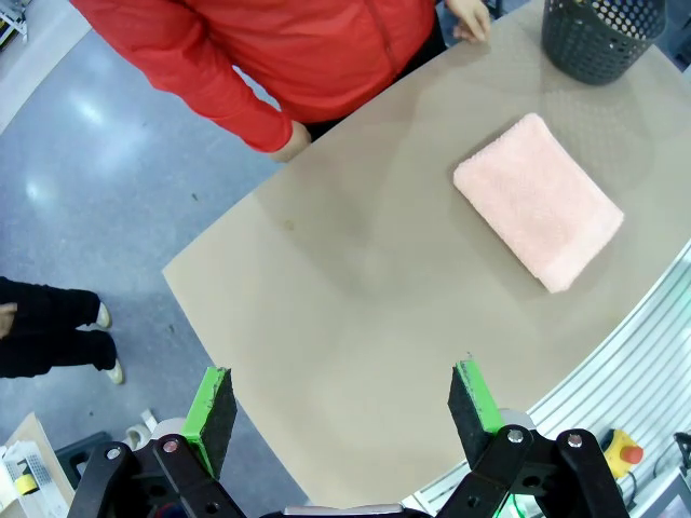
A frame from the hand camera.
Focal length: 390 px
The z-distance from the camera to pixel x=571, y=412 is 0.670 m.
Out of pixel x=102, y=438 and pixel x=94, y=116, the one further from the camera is pixel x=94, y=116.
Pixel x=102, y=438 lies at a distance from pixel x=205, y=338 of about 1.593 m.
